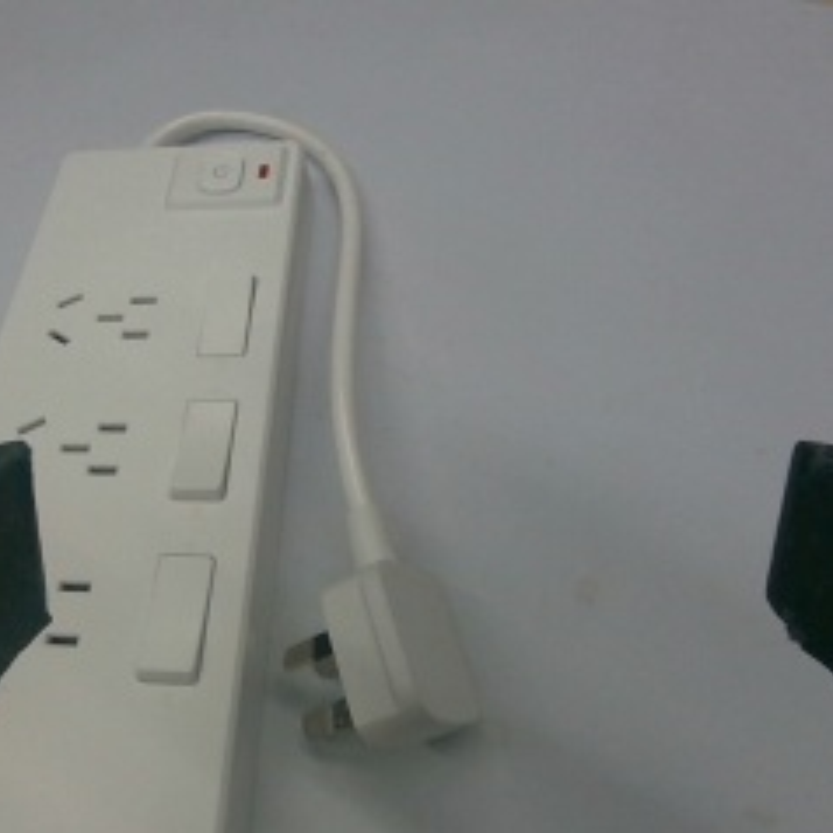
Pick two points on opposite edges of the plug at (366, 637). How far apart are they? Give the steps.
Physical size: about 3.4 cm
Opposite edges: (348, 578), (400, 742)
Size in the image = sqrt((400 - 348)^2 + (742 - 578)^2) = 172 px
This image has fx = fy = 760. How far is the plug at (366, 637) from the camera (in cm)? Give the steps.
Depth = focal length * physical size / size in the image = 760 * 3.4 / 172 = 15.0 cm
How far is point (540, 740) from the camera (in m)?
0.175
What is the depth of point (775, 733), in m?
0.171
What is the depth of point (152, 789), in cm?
15.6
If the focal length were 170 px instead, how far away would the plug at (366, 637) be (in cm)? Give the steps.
Depth = focal length * physical size / size in the image = 170 * 3.4 / 172 = 3.4 cm
